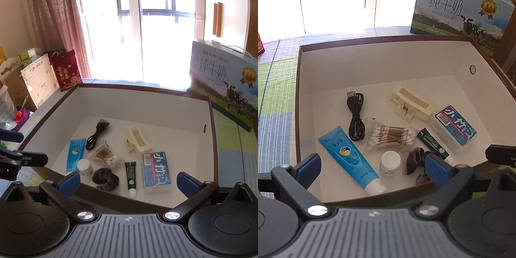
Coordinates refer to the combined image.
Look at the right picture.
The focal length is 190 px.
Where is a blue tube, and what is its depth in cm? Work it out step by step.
Location: (349, 155)
Edges: (344, 171), (363, 156)
Span in the image = √((363 − 344)² + (171 − 156)²) = 24 px
True span ≈ 3.6 cm
Depth = focal length × true span / span in the image = 190 × 3.6 / 24 = 28.5 cm
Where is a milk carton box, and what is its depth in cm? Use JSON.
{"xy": [461, 12], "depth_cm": 42.7}
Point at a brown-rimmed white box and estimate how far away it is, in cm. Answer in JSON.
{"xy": [297, 106], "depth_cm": 21.6}
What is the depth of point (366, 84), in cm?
38.7
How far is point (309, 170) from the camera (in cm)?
11.6
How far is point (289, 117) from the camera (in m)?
0.335
